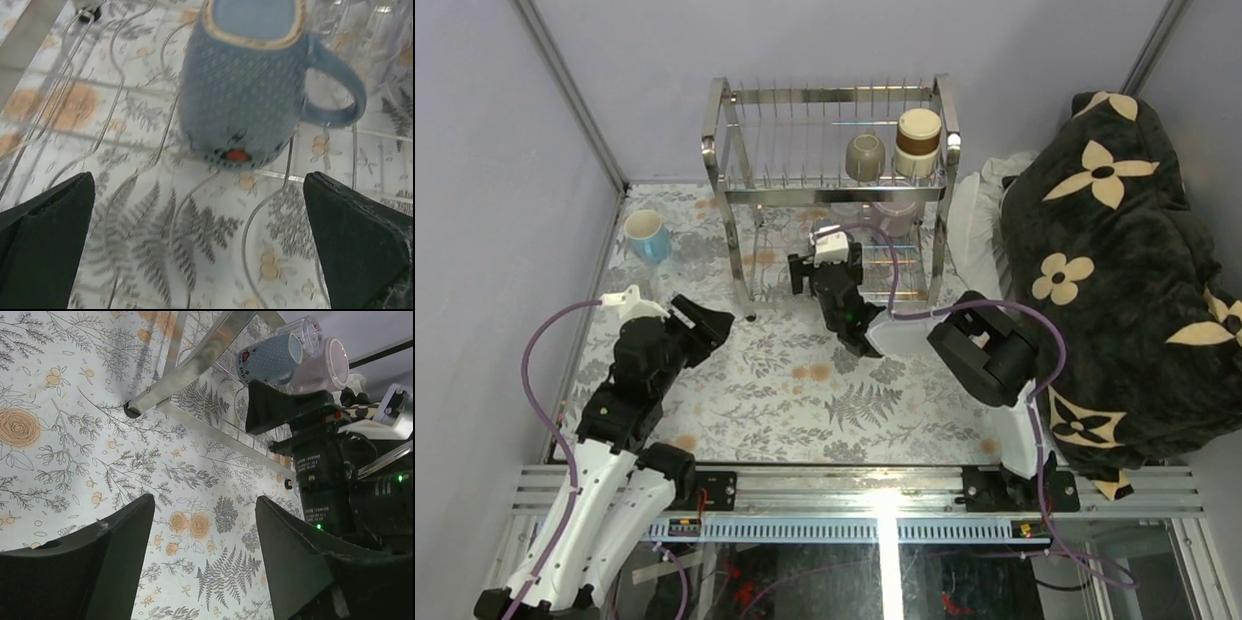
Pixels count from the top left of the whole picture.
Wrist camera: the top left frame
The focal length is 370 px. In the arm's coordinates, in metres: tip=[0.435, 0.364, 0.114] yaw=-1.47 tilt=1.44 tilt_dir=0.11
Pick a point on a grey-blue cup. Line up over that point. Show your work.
Grey-blue cup: at (244, 74)
Spot straight below the gripper: (207, 253)
Error right in the image ≈ 0.018 m
Error up in the image ≈ 0.038 m
Image right, in the arm's axes = (cos(yaw), sin(yaw)) = (cos(-1.47), sin(-1.47)) = (0.101, -0.995)
Image up, in the arm's axes = (-sin(yaw), cos(yaw)) = (0.995, 0.101)
Move = error right × image right + error up × image up = 0.018 × (0.101, -0.995) + 0.038 × (0.995, 0.101) = (0.040, -0.014) m
Target = tip + move = (0.435, 0.364) + (0.040, -0.014) = (0.475, 0.350) m
Length of the move = √(0.040² + (-0.014)²) = 0.042 m
Lined up before moving (within 0.02 m)? 0.042 ≥ 0.02, so no
